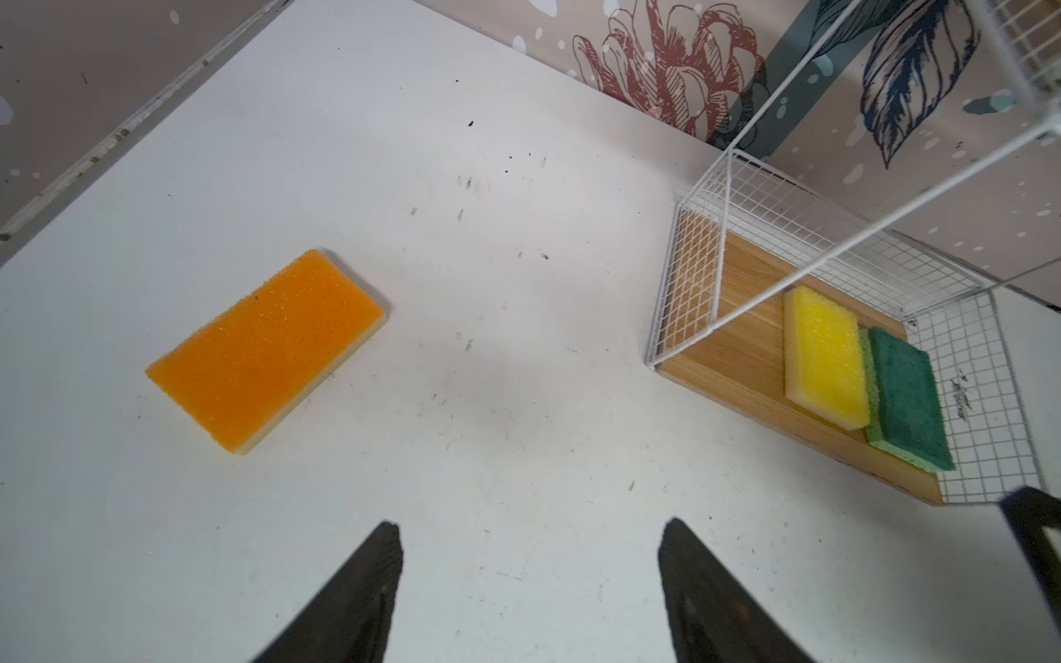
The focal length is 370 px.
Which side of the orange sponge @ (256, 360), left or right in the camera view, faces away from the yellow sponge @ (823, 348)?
left
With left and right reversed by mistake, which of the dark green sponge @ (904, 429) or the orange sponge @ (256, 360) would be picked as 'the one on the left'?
the dark green sponge
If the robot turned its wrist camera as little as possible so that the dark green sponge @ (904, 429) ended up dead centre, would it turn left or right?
right
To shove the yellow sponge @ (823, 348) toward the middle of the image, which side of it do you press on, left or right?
right
